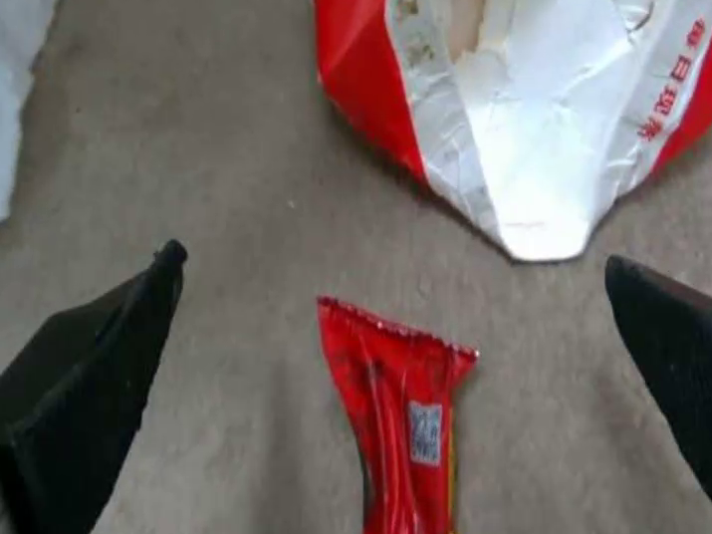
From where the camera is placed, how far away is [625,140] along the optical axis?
171 mm

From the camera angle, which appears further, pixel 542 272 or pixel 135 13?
pixel 135 13

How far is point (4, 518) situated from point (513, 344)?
15.2cm

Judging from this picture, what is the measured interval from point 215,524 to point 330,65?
0.13m

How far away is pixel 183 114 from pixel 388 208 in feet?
0.33

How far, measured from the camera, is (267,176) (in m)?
0.21

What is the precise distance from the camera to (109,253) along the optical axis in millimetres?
199

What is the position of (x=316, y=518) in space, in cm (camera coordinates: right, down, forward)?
(-1.3, 6.3, 16.1)

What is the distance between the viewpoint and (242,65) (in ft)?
0.75

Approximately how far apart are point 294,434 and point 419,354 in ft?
0.16

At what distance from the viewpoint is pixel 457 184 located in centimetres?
18.2

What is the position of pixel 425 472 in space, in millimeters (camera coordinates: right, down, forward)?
(22, 48, 150)

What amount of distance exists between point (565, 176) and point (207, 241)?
0.14 metres

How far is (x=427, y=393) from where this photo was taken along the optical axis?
0.516 ft

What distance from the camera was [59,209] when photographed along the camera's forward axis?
20.6 cm

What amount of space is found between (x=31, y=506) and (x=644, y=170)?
0.20 metres

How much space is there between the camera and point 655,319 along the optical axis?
0.337ft

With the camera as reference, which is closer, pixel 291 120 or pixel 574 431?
pixel 574 431

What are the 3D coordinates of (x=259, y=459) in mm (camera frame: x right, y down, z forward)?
(-33, 50, 168)

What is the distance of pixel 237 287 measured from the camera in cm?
19.1
